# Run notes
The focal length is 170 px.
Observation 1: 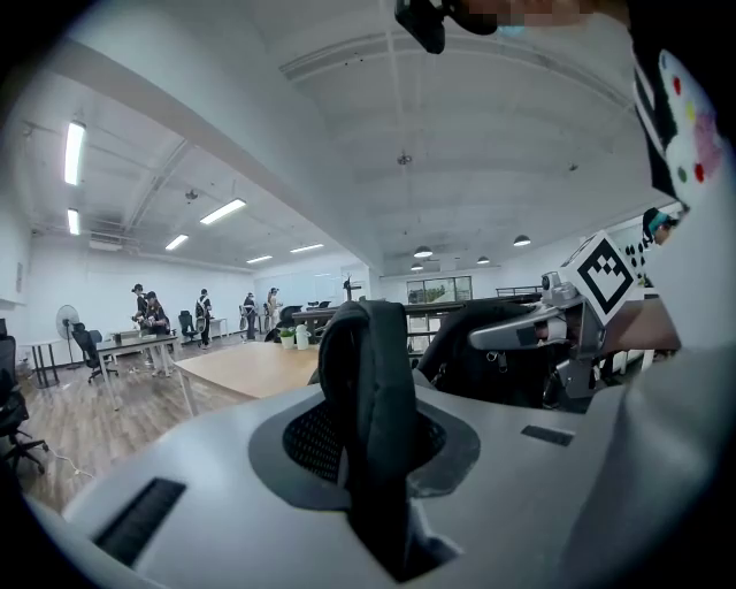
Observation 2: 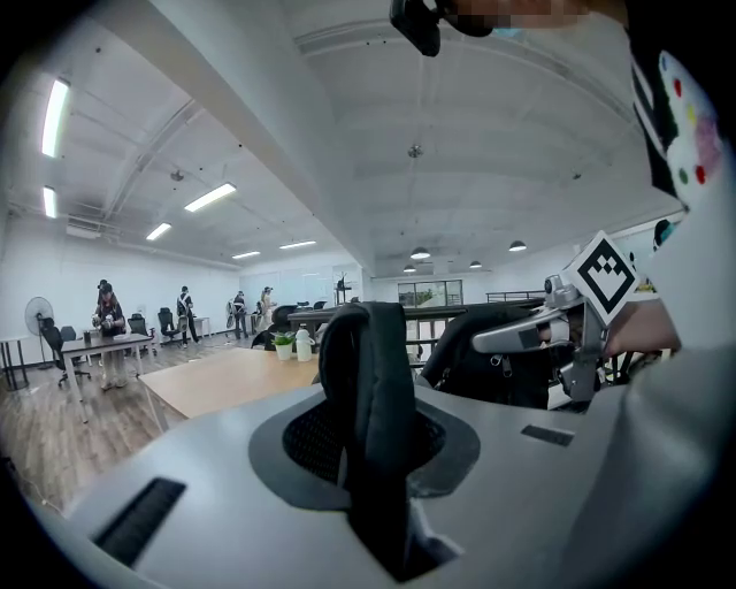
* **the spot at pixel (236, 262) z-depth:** 5.69 metres
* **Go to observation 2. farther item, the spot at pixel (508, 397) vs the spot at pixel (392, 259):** the spot at pixel (392, 259)
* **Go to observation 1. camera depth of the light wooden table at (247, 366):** 0.90 metres
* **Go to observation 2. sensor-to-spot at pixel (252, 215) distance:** 4.12 metres
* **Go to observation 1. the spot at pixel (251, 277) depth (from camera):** 6.74 metres
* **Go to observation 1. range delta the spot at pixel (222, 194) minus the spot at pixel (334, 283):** -3.65 metres
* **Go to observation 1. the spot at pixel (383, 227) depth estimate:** 5.98 metres
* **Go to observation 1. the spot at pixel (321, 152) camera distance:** 1.95 metres
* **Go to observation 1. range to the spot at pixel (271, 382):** 0.70 metres
